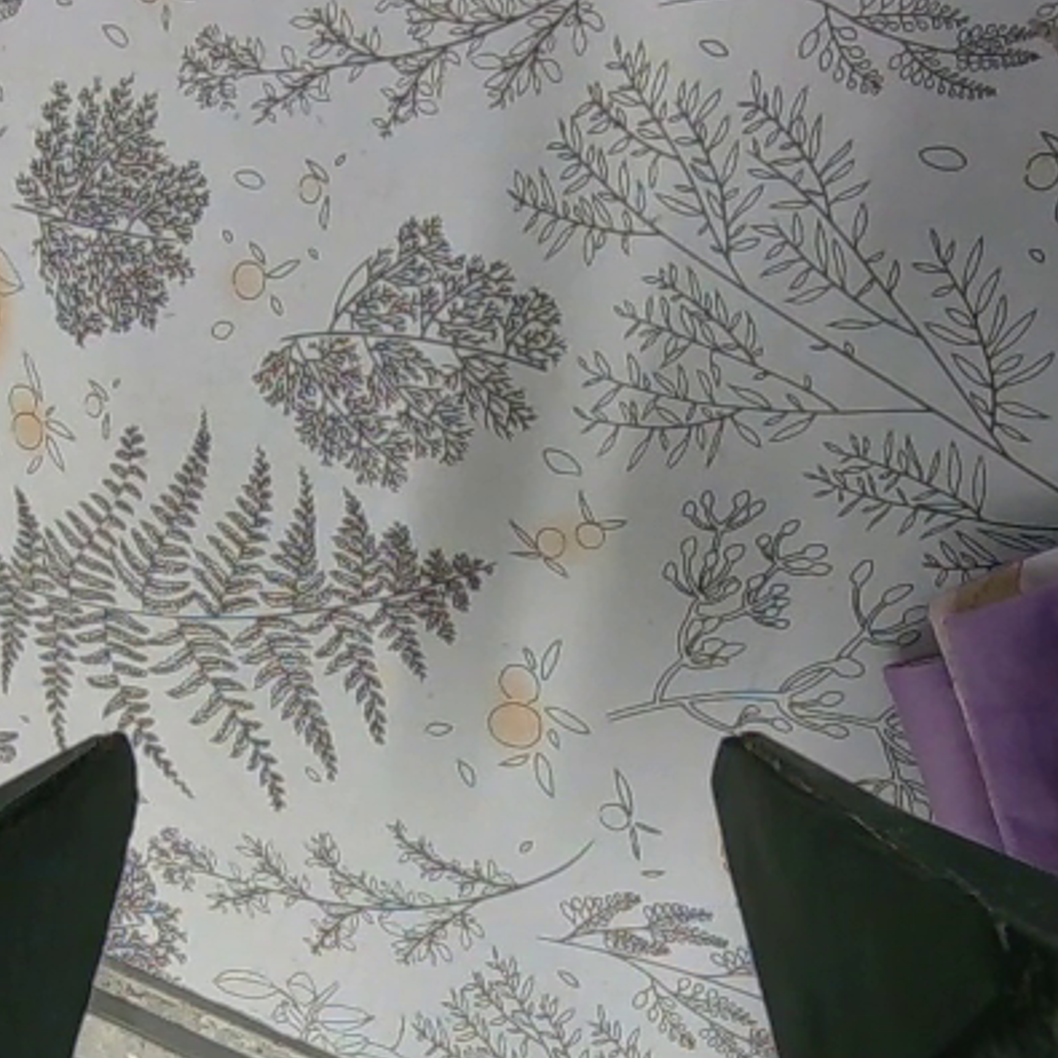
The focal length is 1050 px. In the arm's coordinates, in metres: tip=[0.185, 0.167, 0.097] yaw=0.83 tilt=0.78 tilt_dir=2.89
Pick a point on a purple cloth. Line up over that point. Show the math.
Purple cloth: pixel (922, 695)
Going straight down, the gripper lands at: (602, 624)
Gap right in the image: about 0.064 m
Gap up in the image: about -0.006 m
Image right, in the arm's axes = (cos(yaw), sin(yaw)) = (cos(0.83), sin(0.83)) = (0.675, 0.738)
Image up, in the arm's axes = (-sin(yaw), cos(yaw)) = (-0.738, 0.675)
Move = gap right * image right + gap up * image up = 0.064 * (0.675, 0.738) + (-0.006) * (-0.738, 0.675) = (0.048, 0.043) m
New position = tip + move = (0.185, 0.167) + (0.048, 0.043) = (0.233, 0.210) m
Distance to move = sqrt(0.048^2 + 0.043^2) = 0.064 m
Lined up before the move (within 0.02 m)? 0.064 >= 0.02, so no
